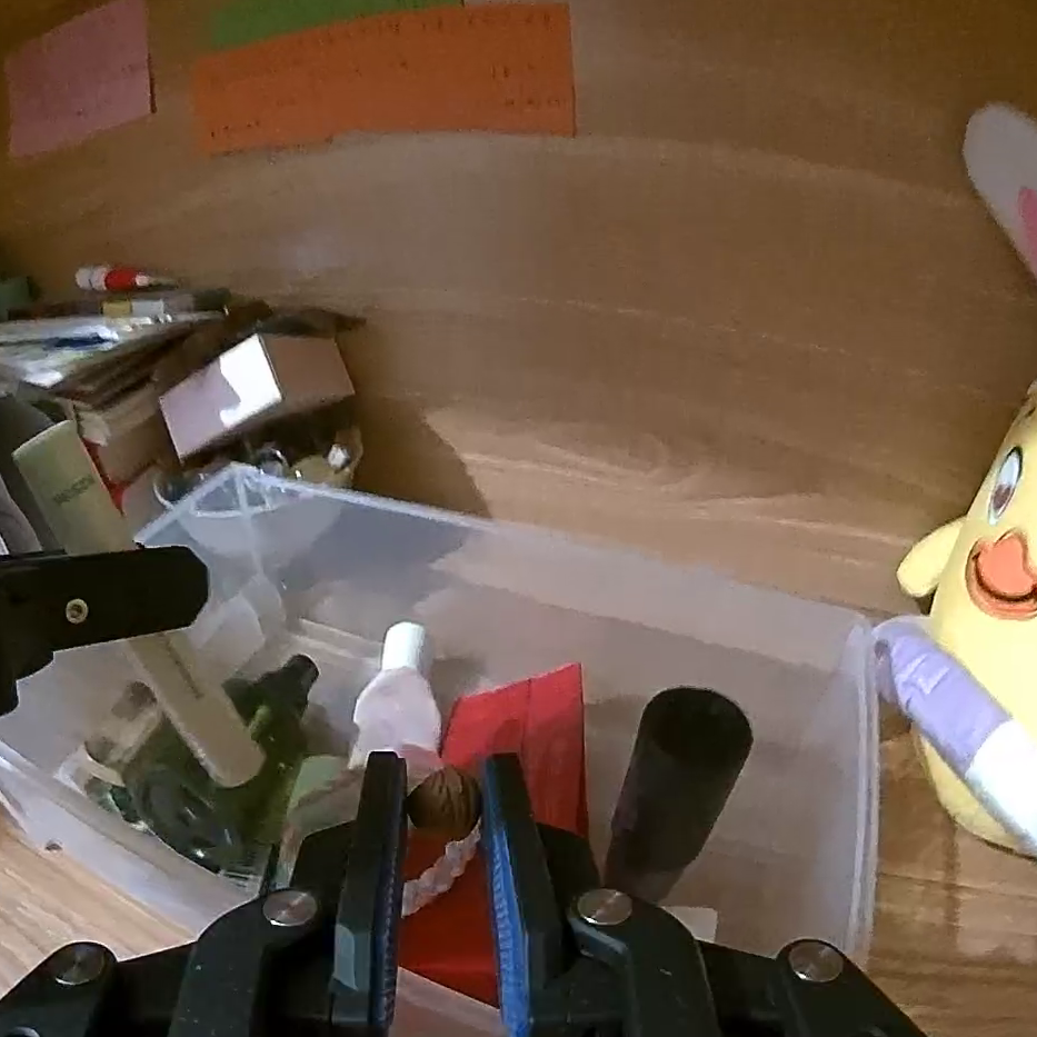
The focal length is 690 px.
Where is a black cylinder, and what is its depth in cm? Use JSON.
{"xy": [697, 739], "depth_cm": 13.9}
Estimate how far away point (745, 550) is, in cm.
32.0
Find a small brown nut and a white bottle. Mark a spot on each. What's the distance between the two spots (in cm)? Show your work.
Small brown nut: pixel (444, 804), depth: about 12.0 cm
White bottle: pixel (394, 714), depth: about 25.0 cm
Gap across the image: about 1.7 cm
Depth gap = 25.0 - 12.0 = 13.0 cm
Total distance = sqrt(gap across the image^2 + depth gap^2) = sqrt(1.7^2 + 13.0^2) = 13.1 cm
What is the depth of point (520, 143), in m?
0.25
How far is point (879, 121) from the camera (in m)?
0.18
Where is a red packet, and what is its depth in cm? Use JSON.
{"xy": [536, 719], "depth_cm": 23.3}
